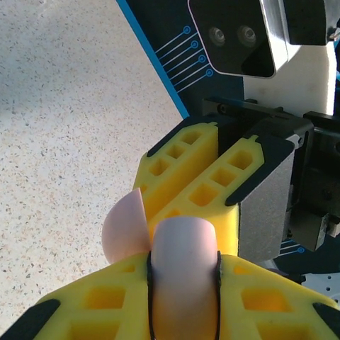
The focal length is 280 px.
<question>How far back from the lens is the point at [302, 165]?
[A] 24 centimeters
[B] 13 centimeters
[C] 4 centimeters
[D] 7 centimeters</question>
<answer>B</answer>
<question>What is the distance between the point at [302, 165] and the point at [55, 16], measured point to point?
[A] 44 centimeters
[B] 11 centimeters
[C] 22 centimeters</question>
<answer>A</answer>
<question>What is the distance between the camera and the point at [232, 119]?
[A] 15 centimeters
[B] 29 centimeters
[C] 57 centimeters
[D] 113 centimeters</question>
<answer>A</answer>
